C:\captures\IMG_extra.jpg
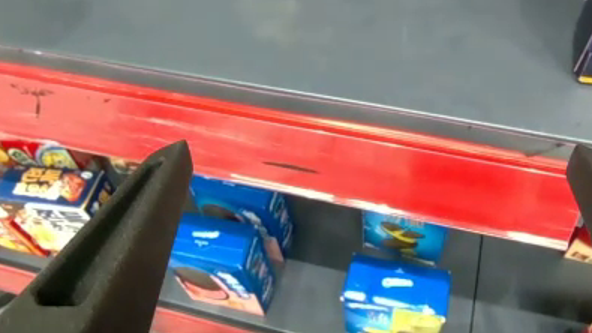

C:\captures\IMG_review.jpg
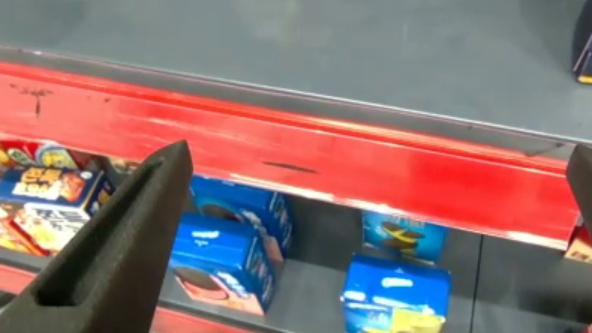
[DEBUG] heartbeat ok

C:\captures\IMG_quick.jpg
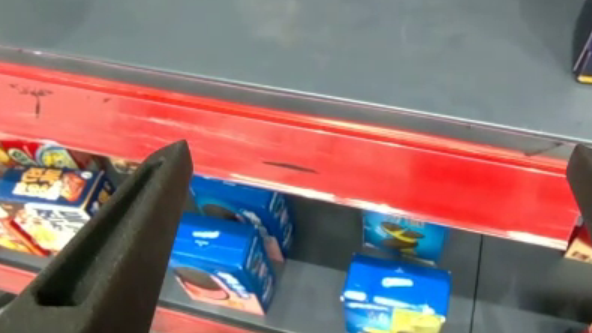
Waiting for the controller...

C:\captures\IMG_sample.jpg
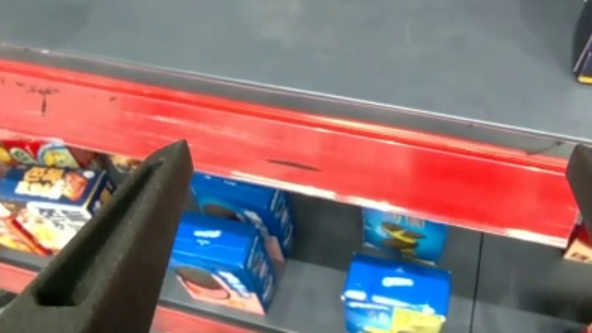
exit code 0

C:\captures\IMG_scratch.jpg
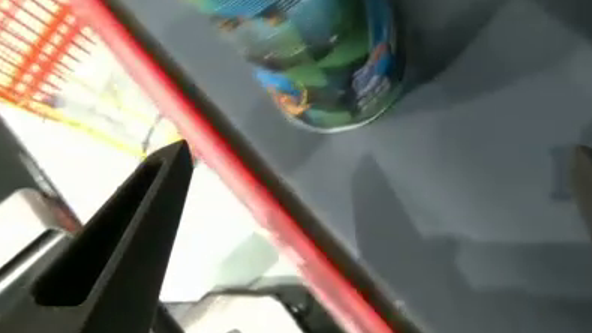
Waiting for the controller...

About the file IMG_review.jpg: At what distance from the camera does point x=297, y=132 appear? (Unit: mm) 225 mm.
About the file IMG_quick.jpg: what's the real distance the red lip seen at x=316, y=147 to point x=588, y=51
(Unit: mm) 125 mm.
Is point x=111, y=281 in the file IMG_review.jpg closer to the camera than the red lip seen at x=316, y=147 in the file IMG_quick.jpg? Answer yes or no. Yes.
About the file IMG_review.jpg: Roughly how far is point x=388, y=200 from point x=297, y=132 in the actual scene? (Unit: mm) 53 mm.
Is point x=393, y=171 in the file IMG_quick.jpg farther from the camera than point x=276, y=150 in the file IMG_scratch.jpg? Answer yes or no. No.
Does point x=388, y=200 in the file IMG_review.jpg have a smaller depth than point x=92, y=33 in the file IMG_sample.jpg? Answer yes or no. Yes.
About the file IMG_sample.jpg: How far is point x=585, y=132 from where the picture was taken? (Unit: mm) 198 mm.
